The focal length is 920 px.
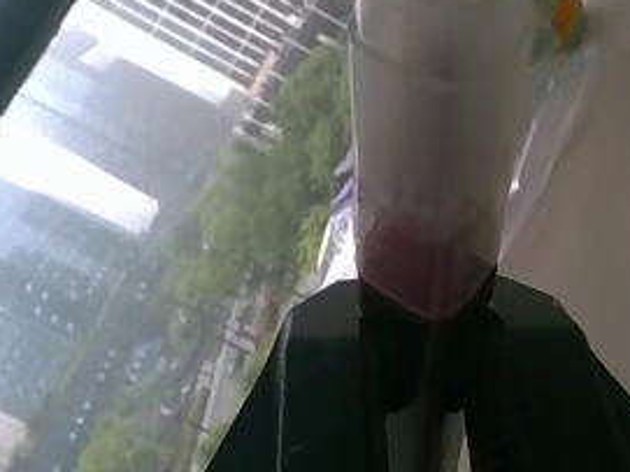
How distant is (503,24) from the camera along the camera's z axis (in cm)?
7.0

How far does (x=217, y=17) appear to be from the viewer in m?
0.968

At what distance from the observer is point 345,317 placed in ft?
0.260

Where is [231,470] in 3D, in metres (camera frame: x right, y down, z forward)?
(-0.006, 0.018, 0.070)

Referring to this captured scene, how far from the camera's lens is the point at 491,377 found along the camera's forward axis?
0.074 m

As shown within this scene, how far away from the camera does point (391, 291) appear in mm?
80

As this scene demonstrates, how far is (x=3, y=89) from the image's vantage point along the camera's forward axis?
0.821m

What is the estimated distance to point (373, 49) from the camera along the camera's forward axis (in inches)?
2.85

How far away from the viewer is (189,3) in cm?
95.7

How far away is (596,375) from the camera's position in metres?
0.073
